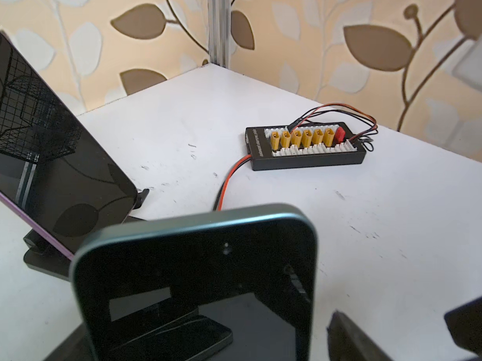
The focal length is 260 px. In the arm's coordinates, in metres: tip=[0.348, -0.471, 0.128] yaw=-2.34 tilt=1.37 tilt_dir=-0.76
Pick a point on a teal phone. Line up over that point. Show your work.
Teal phone: pixel (193, 270)
Where the gripper would land: (217, 329)
Offset right in the image ≈ -0.006 m
Offset up in the image ≈ 0.001 m
Image right, in the arm's axes = (cos(yaw), sin(yaw)) = (cos(-2.34), sin(-2.34)) = (-0.696, -0.718)
Image up, in the arm's axes = (-sin(yaw), cos(yaw)) = (0.718, -0.696)
Move = offset right · image right + offset up · image up = -0.006 · (-0.696, -0.718) + 0.001 · (0.718, -0.696) = (0.005, 0.004) m
Target = tip + move = (0.348, -0.471) + (0.005, 0.004) = (0.353, -0.467) m
Distance to move = √(0.005² + 0.004²) = 0.006 m
Lined up to begin with (within 0.02 m)? 0.006 < 0.02, so yes
